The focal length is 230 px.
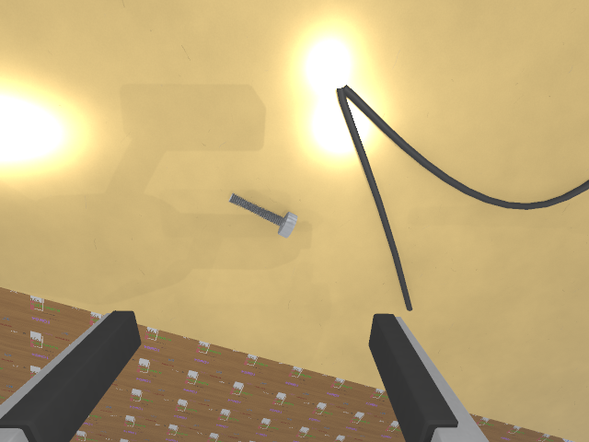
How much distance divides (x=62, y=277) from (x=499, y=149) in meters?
0.37

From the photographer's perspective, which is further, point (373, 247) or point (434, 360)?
point (434, 360)

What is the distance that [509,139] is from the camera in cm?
16.7

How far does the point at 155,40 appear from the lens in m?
0.14

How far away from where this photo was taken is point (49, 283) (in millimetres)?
205

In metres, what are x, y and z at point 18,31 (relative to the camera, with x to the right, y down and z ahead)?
(-0.164, -0.113, 0.139)

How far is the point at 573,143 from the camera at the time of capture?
16.9cm

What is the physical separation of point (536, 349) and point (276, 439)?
2.35 m

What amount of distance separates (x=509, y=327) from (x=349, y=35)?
0.992 feet

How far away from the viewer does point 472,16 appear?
14.0cm

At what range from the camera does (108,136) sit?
16.1cm

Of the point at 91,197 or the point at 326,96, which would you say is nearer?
the point at 326,96

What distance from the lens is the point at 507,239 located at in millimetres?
198

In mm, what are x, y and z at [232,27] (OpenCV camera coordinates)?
(-37, -116, 140)

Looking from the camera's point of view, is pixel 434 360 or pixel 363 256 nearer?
pixel 363 256

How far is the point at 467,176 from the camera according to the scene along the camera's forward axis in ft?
0.58

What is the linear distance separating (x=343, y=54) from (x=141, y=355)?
6.444ft
